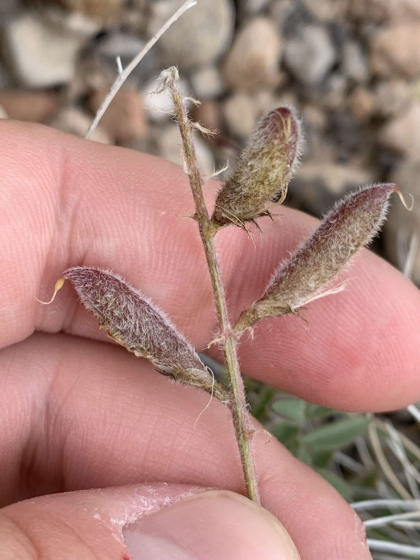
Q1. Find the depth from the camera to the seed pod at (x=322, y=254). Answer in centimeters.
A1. 8.0 centimeters

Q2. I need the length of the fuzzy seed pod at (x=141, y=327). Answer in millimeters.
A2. 20 millimeters

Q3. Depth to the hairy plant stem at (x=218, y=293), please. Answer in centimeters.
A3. 7.9 centimeters

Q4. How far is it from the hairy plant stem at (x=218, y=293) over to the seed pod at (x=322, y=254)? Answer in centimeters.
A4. 1.1 centimeters

